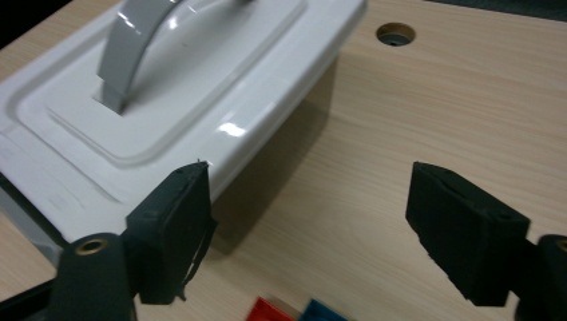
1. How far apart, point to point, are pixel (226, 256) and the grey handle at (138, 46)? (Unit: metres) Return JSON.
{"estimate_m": 0.172}
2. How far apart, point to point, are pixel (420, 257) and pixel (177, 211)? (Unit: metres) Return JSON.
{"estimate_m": 0.215}
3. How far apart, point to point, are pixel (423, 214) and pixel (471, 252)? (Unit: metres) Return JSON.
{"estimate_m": 0.019}
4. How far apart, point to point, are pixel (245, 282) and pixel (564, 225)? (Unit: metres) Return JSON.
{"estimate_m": 0.257}
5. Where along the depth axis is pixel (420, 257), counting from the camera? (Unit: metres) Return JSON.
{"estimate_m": 0.227}
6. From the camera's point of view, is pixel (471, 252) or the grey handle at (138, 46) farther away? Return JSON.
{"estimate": "grey handle at (138, 46)"}
